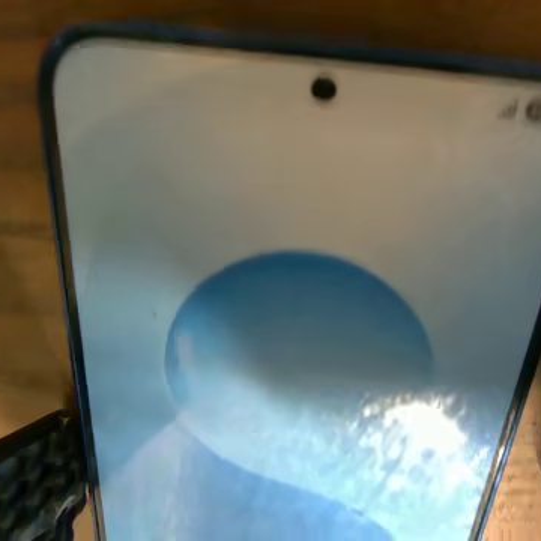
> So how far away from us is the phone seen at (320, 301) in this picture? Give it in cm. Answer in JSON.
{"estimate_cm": 7.5}
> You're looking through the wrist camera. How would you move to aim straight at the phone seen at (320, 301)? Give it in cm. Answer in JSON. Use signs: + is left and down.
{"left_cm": 0.0, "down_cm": -3.5}
